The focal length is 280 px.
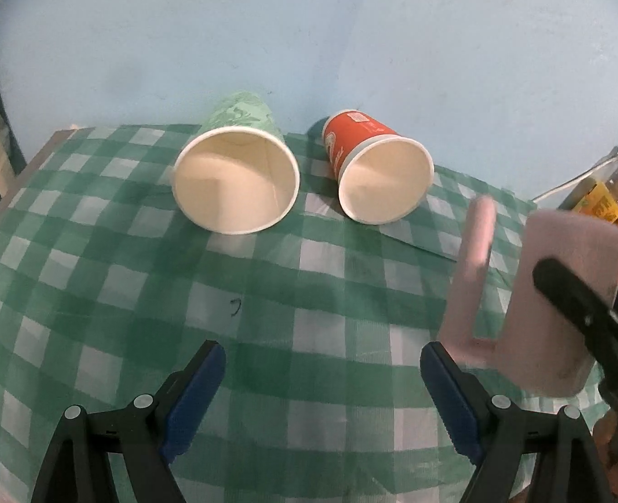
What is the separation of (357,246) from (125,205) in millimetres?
203

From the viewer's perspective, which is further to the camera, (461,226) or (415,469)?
(461,226)

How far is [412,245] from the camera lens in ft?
0.816

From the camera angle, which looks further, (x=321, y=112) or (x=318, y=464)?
(x=321, y=112)

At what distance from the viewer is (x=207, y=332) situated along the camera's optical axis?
6.26 inches

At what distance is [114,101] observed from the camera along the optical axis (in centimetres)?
24.6

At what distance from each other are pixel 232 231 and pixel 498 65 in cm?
35.2

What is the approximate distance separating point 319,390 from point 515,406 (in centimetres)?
11.9

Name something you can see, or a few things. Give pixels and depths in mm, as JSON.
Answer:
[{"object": "checked tablecloth", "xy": [278, 306], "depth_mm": 182}, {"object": "green checked cloth", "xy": [323, 279], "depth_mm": 204}, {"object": "desk", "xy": [278, 279], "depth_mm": 194}, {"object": "orange paper cup", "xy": [378, 174], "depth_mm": 261}, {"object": "tabletop", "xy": [96, 279], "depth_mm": 156}, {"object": "green paper cup", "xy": [237, 178], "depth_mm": 217}]

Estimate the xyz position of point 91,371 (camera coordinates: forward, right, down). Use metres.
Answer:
(0.121, -0.136, 0.071)

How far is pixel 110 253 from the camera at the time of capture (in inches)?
6.73

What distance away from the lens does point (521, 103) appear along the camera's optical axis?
254 millimetres

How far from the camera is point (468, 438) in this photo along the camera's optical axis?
5.6 centimetres

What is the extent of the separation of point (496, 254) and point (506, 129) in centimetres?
18.5

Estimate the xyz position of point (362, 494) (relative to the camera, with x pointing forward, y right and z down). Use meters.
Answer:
(0.117, 0.030, 0.143)

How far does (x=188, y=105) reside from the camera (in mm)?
274

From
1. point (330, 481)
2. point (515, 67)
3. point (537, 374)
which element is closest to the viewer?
point (537, 374)

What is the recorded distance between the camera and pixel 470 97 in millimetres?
266
